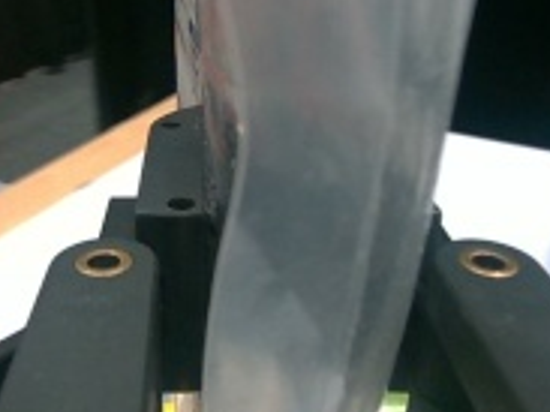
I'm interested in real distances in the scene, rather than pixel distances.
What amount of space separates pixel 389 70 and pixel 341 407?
0.044 metres

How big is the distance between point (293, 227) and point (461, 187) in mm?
514

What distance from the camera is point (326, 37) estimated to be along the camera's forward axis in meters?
0.066

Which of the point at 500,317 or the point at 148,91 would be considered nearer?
the point at 500,317

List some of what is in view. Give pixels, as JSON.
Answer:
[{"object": "clear bag", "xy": [335, 13]}]

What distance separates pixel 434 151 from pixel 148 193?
0.039m

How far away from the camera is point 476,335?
69mm

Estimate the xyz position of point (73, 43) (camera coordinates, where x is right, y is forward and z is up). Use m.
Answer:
(-0.860, 2.703, 0.692)

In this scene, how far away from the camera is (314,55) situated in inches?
2.62

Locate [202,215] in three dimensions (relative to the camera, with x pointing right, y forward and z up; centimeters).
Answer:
(-1.0, 8.6, -0.1)

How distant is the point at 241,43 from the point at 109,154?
60.7 centimetres

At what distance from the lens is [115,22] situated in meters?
1.568

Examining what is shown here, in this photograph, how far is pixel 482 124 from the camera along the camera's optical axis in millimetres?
713

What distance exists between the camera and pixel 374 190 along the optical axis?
7.2 centimetres

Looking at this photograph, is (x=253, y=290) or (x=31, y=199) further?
(x=31, y=199)

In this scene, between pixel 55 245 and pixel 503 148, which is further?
pixel 503 148

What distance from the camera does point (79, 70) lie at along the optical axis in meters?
2.673

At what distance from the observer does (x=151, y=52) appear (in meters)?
1.604
